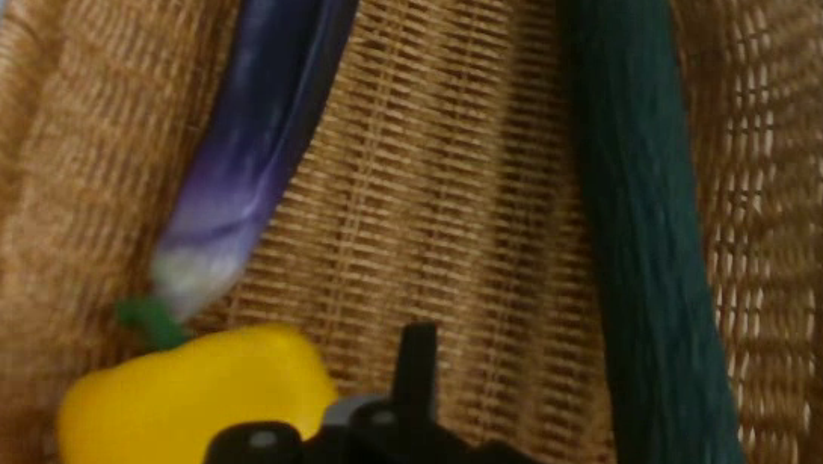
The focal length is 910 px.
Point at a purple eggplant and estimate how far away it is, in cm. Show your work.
Pixel: (280, 67)
Endpoints: (230, 59), (330, 89)
Size in pixels = sqrt((330 - 230)^2 + (89 - 59)^2) = 104 px
True size ≈ 3.5 cm
Depth = focal length * true size / size in pixels = 910 * 3.5 / 104 = 30.6 cm
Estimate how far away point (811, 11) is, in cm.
31.0
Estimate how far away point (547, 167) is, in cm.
33.8
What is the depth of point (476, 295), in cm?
32.4
